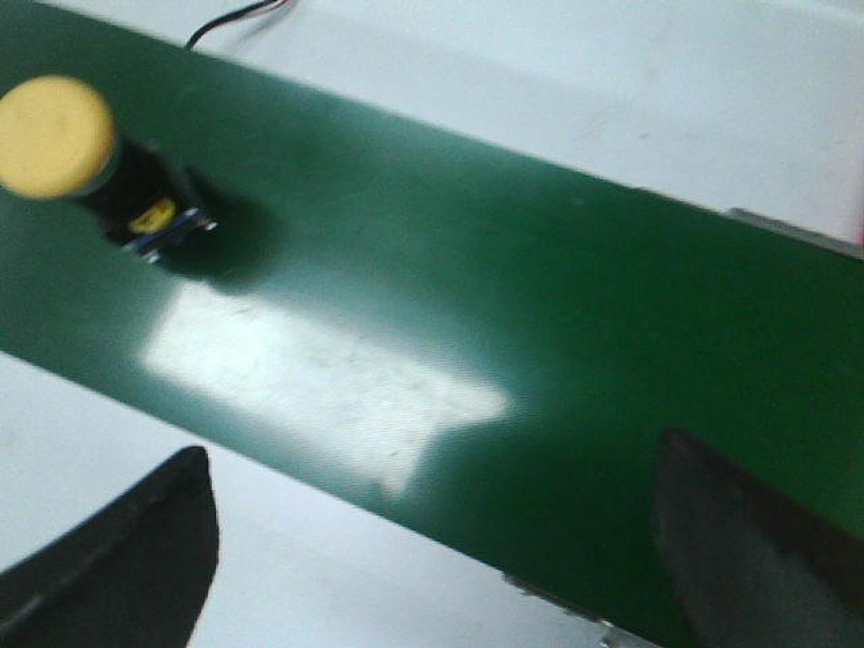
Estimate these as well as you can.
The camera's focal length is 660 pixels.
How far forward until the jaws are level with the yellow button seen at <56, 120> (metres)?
0.090 metres

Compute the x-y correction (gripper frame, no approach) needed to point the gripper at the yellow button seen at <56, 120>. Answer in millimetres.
left by 105 millimetres, up by 55 millimetres

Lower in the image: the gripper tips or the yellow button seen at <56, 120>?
the gripper tips

